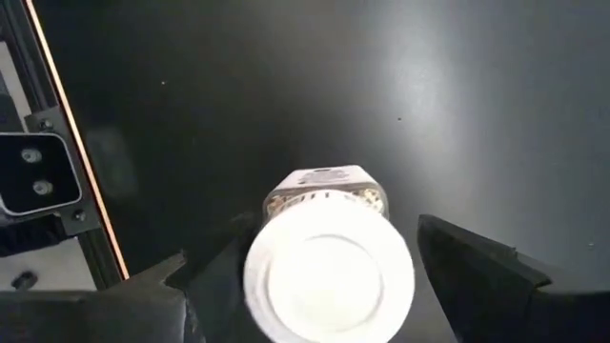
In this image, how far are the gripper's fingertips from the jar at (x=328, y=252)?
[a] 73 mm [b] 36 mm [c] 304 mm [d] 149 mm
b
